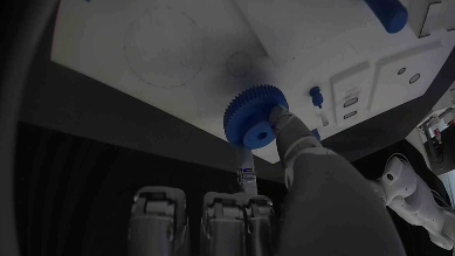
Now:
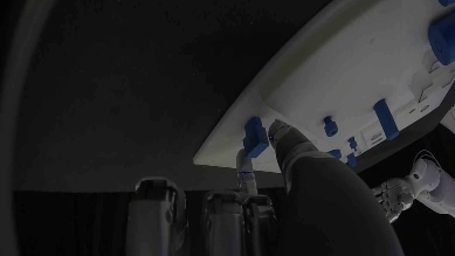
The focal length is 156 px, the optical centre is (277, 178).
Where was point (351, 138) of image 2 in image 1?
[314, 87]
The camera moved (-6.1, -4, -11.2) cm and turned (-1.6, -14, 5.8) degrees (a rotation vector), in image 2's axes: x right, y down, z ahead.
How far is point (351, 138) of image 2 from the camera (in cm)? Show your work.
Same point in image 1: (314, 87)
Lens distortion: too large to triangulate
Depth by eye ≈ 27.1 cm
